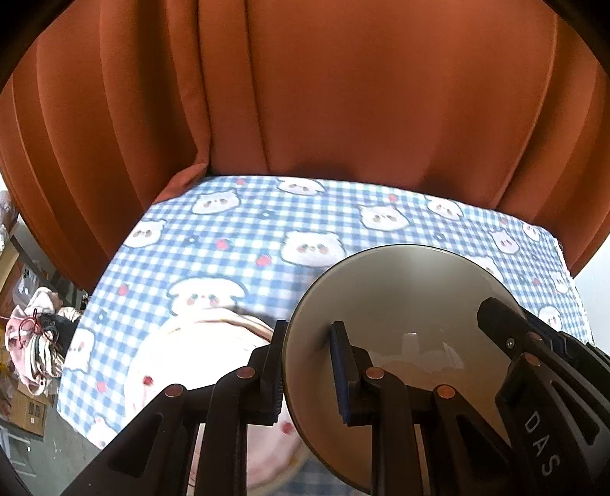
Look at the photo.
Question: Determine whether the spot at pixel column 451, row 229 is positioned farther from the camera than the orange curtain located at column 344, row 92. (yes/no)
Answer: yes

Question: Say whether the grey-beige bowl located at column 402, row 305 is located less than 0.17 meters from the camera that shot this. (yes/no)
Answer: yes

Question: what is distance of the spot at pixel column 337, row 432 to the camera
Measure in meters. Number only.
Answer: 0.085

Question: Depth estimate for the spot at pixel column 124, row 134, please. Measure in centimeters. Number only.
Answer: 37.2

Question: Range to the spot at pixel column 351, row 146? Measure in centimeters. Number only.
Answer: 46.0

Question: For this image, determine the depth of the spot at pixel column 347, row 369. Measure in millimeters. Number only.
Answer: 77

